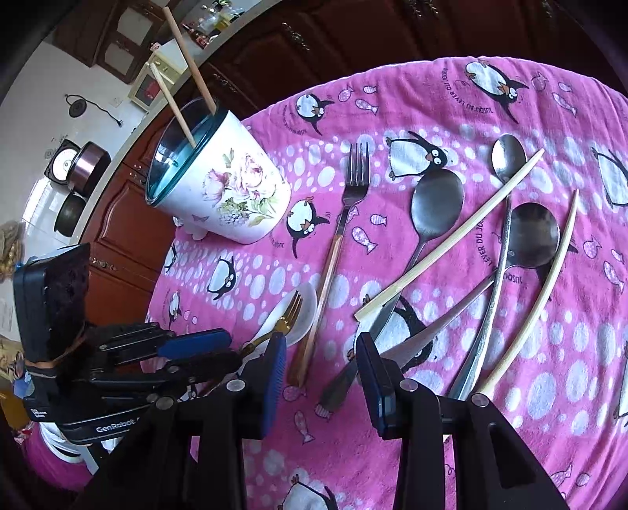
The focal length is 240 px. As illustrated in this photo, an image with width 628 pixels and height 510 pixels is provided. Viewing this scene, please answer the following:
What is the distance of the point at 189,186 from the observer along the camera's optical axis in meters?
0.161

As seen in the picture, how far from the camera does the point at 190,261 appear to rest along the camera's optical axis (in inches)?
12.54

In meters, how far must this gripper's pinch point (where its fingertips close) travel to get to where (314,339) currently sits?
0.036

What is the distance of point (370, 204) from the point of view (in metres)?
0.183

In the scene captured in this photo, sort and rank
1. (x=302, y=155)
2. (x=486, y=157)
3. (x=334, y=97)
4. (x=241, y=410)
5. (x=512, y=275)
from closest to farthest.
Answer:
1. (x=241, y=410)
2. (x=512, y=275)
3. (x=486, y=157)
4. (x=334, y=97)
5. (x=302, y=155)

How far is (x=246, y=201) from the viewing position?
203mm

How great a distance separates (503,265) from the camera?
0.112 metres

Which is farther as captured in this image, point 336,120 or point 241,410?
point 336,120

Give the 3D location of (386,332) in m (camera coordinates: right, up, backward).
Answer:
(0.043, -0.033, -0.141)

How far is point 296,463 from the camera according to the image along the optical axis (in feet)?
0.433

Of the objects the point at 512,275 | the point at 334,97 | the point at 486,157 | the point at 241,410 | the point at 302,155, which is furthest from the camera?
the point at 302,155

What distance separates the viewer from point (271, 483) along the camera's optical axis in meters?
0.132

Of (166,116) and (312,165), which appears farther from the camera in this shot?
(166,116)

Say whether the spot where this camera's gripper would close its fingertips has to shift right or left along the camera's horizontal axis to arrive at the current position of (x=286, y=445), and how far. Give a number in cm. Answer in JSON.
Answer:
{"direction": "left", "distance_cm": 2.2}

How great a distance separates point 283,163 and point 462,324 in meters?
0.253

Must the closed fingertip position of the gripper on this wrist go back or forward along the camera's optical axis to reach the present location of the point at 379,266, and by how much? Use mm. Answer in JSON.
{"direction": "forward", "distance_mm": 31}

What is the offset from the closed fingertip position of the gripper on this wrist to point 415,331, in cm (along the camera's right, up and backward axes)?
(5.7, 0.6, -0.2)

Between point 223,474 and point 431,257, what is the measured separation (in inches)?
5.78

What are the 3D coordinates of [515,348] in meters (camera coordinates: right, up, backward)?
(0.104, -0.036, -0.091)

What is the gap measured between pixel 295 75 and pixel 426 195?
89.0 centimetres

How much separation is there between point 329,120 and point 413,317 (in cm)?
20.7

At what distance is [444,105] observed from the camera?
141mm

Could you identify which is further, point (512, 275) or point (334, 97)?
point (334, 97)

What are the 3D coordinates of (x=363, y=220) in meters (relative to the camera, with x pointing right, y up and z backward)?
(0.036, 0.045, -0.180)

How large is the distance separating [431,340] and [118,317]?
1.224 metres

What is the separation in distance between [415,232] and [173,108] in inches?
10.75

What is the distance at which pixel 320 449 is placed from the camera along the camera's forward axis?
0.129m
